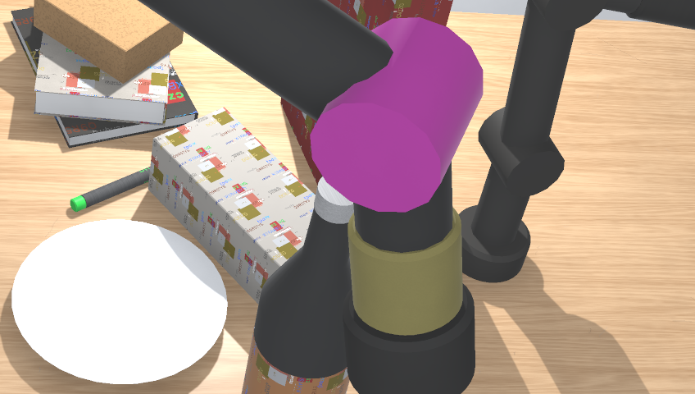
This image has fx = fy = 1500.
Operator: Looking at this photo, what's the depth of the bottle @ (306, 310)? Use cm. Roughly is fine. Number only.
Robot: 101
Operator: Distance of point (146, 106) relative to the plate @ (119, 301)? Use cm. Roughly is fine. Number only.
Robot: 21
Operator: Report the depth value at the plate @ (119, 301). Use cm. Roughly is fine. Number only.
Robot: 126
